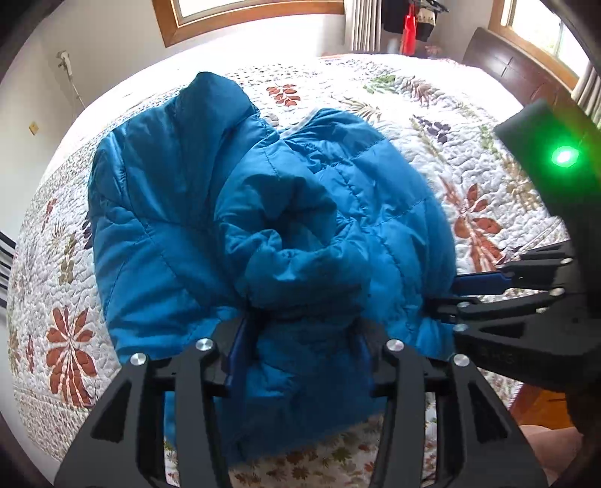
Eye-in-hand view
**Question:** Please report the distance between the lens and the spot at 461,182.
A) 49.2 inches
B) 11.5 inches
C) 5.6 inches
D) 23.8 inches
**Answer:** B) 11.5 inches

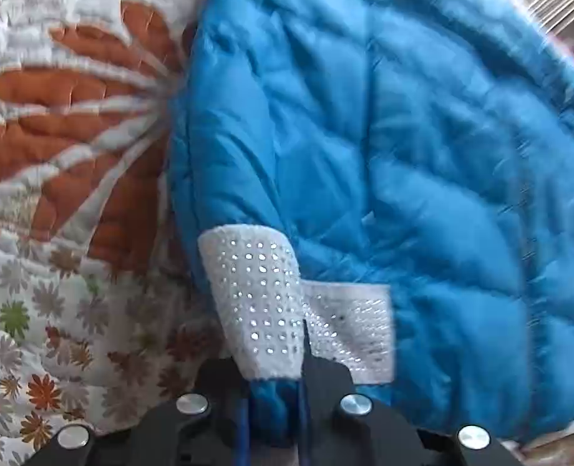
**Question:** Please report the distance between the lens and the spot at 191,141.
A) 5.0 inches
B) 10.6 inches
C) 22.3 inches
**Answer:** A) 5.0 inches

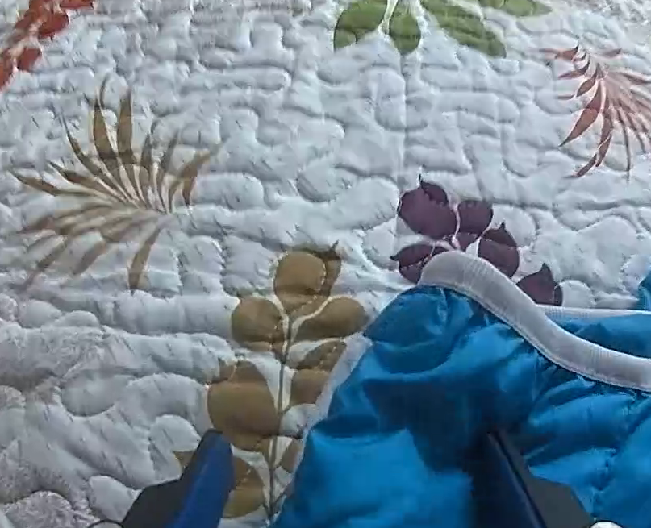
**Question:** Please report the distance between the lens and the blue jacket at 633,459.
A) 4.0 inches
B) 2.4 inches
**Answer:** A) 4.0 inches

